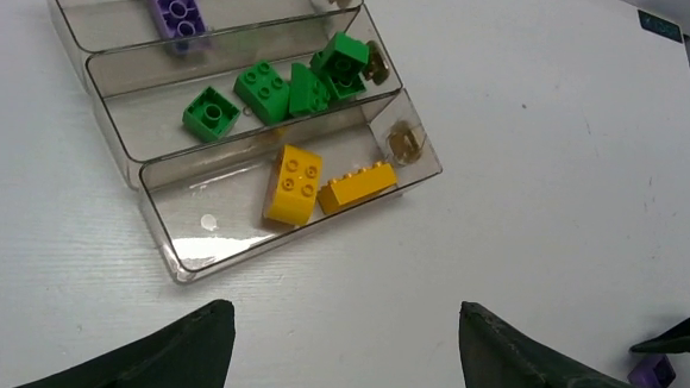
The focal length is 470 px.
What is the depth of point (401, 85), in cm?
39.5
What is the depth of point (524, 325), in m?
0.491
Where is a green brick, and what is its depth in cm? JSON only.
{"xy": [311, 99], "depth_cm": 39.4}
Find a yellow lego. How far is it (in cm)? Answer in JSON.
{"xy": [294, 180], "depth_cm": 36.5}
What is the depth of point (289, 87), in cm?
39.9
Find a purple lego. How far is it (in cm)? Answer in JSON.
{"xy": [653, 374], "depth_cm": 53.4}
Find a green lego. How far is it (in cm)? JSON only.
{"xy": [209, 117], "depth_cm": 37.7}
